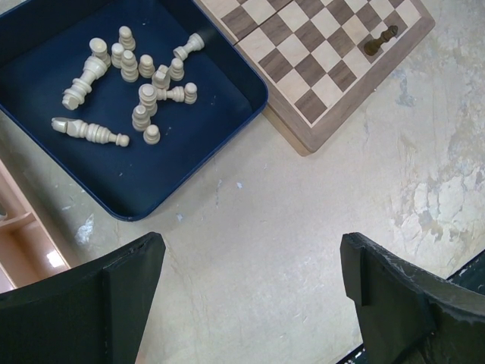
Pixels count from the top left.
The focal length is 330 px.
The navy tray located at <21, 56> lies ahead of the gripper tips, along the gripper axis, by 202 millimetres.
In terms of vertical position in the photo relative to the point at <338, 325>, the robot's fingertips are further up.
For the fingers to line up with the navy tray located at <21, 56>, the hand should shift 221 millimetres to the left.
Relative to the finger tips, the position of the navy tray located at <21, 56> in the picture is higher.
